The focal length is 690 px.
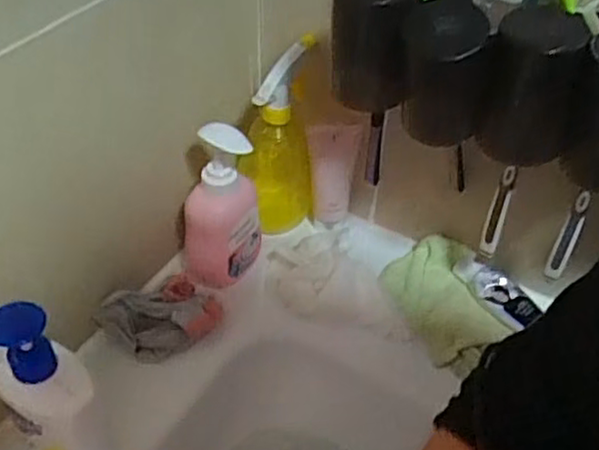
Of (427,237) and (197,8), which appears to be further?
(427,237)

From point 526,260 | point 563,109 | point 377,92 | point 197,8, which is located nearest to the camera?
point 563,109

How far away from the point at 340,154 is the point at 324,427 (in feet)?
0.91

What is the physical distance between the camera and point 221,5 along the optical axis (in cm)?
66.2

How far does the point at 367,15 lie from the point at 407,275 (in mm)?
317

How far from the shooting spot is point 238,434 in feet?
2.19

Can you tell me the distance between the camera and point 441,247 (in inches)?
29.73

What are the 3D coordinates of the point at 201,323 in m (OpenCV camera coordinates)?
(-0.096, 0.097, 0.681)

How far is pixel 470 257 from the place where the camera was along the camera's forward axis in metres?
0.73

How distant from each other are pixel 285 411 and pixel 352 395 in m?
0.07

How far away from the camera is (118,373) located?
654 mm

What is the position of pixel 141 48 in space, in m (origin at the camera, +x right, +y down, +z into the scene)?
(-0.139, -0.156, 0.632)

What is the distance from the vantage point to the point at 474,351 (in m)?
0.67

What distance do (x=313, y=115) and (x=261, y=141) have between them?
0.200 feet

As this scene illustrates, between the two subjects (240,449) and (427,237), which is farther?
(427,237)

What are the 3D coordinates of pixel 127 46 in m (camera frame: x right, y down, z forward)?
(-0.148, -0.154, 0.617)

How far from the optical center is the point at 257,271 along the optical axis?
29.10 inches

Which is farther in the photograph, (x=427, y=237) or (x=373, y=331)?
(x=427, y=237)

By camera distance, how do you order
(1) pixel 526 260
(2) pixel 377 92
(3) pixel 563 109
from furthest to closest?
(1) pixel 526 260 > (2) pixel 377 92 > (3) pixel 563 109

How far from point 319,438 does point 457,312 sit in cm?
18.8

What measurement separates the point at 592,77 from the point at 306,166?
38.3cm

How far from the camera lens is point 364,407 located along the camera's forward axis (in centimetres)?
67.3

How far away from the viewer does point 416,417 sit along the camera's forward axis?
664mm
